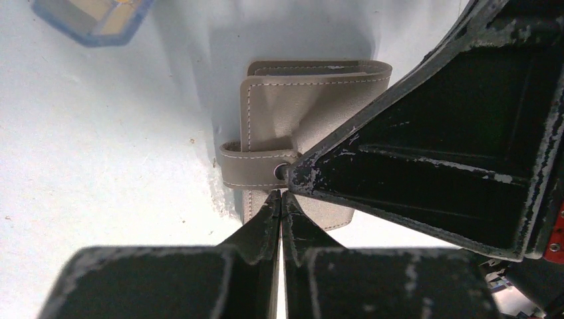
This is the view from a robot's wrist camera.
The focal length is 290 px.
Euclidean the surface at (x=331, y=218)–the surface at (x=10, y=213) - 16.7 centimetres.
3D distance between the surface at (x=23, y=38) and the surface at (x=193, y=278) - 11.6 centimetres.
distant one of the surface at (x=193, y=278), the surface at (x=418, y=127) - The surface at (x=418, y=127).
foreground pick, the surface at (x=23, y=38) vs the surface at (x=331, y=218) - The surface at (x=23, y=38).
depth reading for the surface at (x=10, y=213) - 12.8 centimetres.
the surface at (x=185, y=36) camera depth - 11.4 centimetres.
